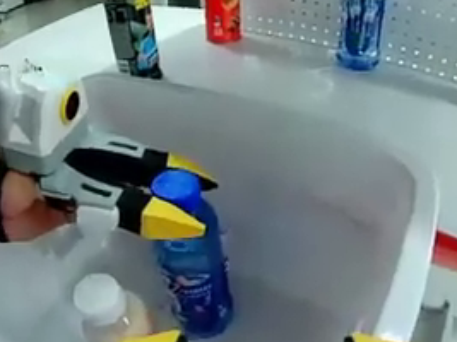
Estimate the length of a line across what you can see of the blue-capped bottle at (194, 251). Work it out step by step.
Actual span ≈ 5.8 cm
Endpoints: (158, 260), (222, 246)
Span in pixels = √((222 - 158)² + (260 - 246)²) = 66 px
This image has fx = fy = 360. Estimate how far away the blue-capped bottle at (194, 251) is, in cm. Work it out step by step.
Depth = focal length × actual span / span in pixels = 360 × 5.8 / 66 = 31.6 cm
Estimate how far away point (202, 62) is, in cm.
56.9
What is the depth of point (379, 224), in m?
0.286
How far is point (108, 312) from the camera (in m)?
0.226
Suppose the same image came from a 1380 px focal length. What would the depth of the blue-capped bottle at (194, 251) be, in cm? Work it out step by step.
Depth = focal length × actual span / span in pixels = 1380 × 5.8 / 66 = 121.3 cm
